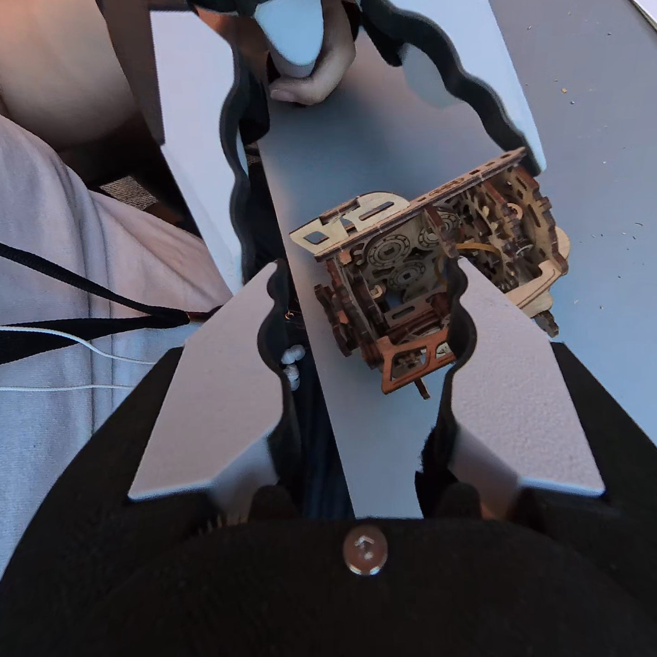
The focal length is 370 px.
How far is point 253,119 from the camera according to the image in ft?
0.527

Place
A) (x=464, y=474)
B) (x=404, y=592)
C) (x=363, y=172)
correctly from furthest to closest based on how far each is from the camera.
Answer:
(x=363, y=172) → (x=464, y=474) → (x=404, y=592)

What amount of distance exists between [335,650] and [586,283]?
0.191 metres

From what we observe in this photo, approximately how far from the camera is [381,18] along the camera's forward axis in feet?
0.391

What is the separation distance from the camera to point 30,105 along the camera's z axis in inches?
10.31

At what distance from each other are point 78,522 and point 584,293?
204mm

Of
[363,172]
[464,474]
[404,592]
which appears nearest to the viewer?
[404,592]

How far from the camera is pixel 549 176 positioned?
0.597 feet

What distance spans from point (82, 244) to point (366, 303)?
0.176m

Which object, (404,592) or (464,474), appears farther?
(464,474)

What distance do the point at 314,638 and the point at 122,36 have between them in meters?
0.160

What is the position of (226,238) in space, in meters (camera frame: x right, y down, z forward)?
(-0.034, -0.032, 0.131)

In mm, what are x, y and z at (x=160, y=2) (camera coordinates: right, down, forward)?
(-53, -104, 115)

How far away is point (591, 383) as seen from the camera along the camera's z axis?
0.249 feet

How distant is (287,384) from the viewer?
0.277 feet

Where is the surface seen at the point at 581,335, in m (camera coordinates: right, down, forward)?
(0.126, 0.003, 0.171)

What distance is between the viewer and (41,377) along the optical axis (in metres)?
0.180

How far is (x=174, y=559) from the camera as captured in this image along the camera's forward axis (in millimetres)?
56

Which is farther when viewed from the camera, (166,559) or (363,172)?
(363,172)

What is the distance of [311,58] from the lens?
145 millimetres

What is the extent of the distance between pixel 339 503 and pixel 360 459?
5.31 inches

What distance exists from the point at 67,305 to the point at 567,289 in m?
0.252
